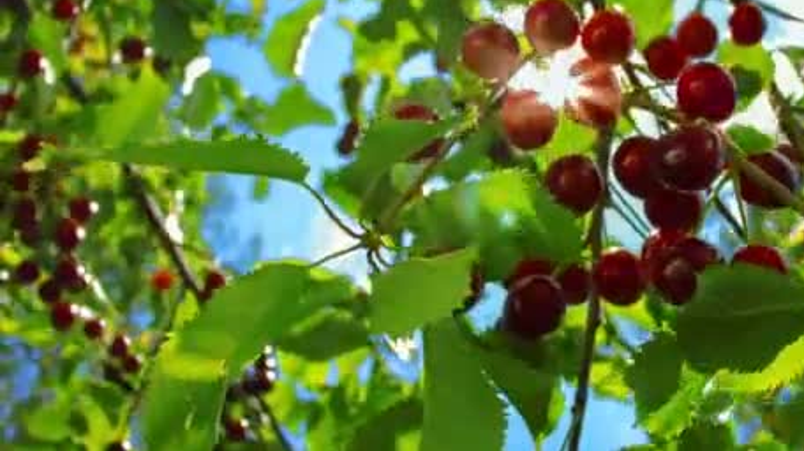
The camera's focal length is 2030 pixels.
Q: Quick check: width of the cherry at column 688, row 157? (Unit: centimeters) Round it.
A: 2 cm
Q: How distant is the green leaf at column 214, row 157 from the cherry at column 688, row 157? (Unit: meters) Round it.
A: 0.12 m
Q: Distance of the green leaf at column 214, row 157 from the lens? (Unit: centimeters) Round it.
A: 50 cm
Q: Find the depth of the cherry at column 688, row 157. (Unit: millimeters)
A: 523 mm
